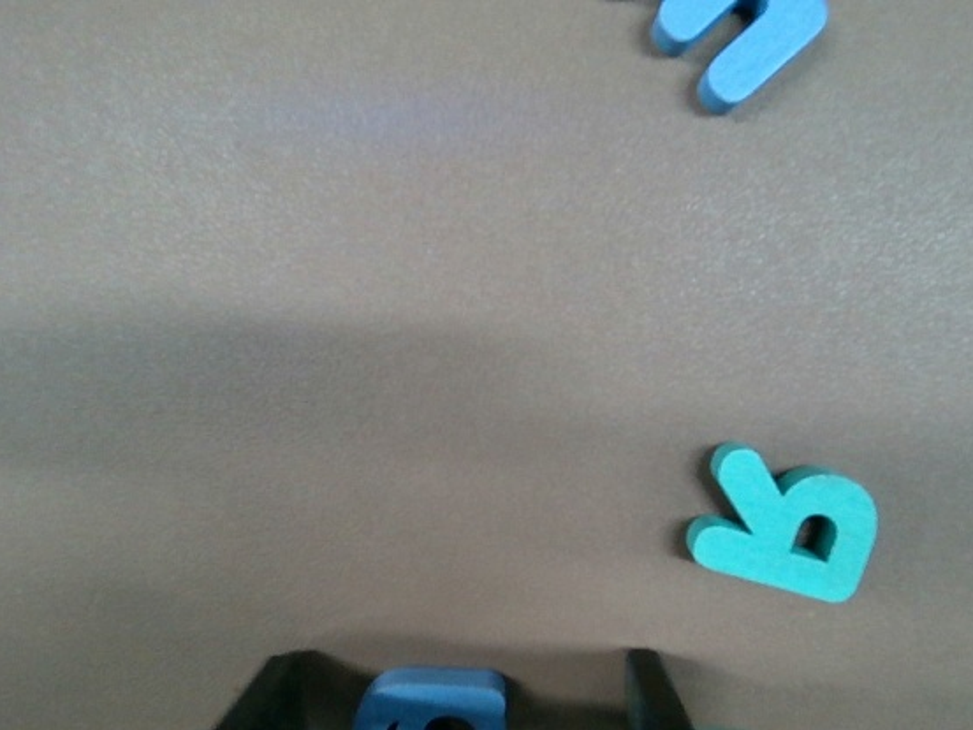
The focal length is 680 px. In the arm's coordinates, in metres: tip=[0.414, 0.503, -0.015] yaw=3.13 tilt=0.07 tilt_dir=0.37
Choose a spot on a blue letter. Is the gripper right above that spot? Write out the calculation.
Blue letter: at (433, 723)
Where the gripper would land: (464, 672)
Gap right in the image ≈ -0.005 m
Gap up in the image ≈ -0.005 m
Image right, in the arm's axes = (cos(yaw), sin(yaw)) = (cos(3.13), sin(3.13)) = (-1.000, 0.012)
Image up, in the arm's axes = (-sin(yaw), cos(yaw)) = (-0.012, -1.000)
Move = gap right × image right + gap up × image up = -0.005 × (-1.000, 0.012) + (-0.005) × (-0.012, -1.000) = (0.005, 0.005) m
Target = tip + move = (0.414, 0.503) + (0.005, 0.005) = (0.419, 0.508) m
Distance to move = √(0.005² + 0.005²) = 0.007 m
Lined up (within 0.02 m)? 0.007 < 0.02, so yes
